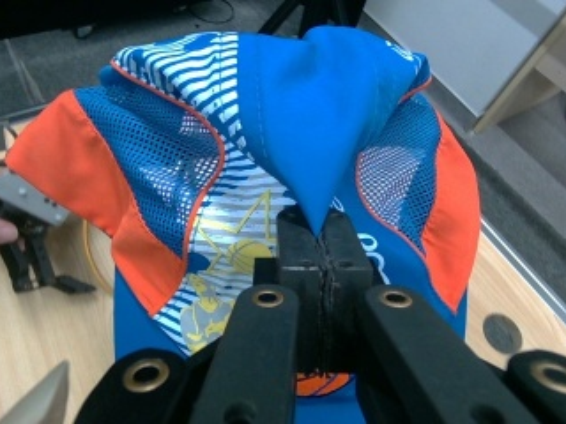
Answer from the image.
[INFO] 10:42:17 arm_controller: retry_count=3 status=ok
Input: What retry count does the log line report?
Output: The log line reports a retry count of 3.
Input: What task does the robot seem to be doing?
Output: It seems to be gripping and lifting or handling a colourful fabric item on a table.
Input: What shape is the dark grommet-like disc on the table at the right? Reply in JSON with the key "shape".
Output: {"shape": "round"}
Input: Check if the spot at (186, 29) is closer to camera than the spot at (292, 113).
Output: No
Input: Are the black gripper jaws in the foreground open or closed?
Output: Closed, pinching fabric
